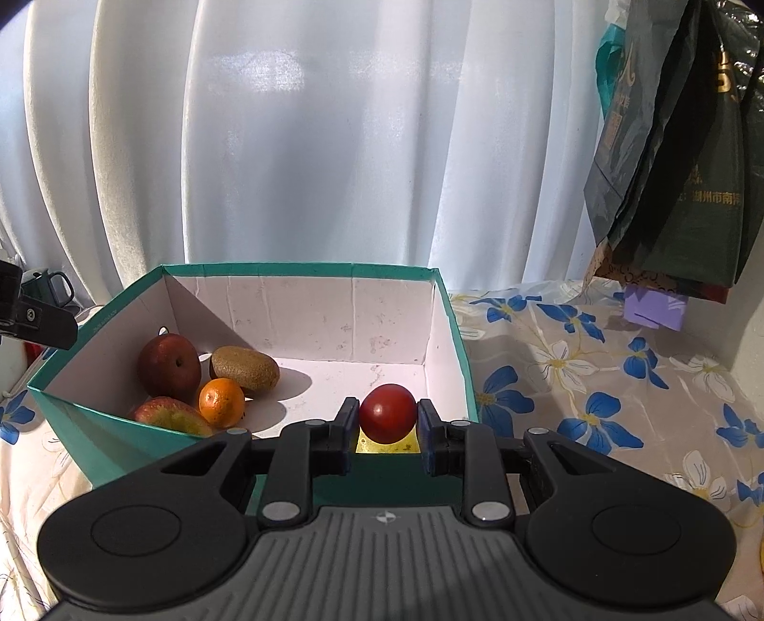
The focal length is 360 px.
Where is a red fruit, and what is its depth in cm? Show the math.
Location: (388, 408)
Edges: (366, 435), (409, 392)
Apparent size = √((409 - 366)² + (435 - 392)²) = 61 px
Physical size ≈ 2.3 cm
Depth = focal length · physical size / apparent size = 360 · 2.3 / 61 = 13.6 cm
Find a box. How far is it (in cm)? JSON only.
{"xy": [343, 330], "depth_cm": 34.8}
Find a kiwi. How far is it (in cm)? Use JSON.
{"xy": [256, 371], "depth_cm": 29.8}
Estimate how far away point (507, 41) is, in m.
0.33
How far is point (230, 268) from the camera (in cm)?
31.6
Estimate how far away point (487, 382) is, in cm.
34.0
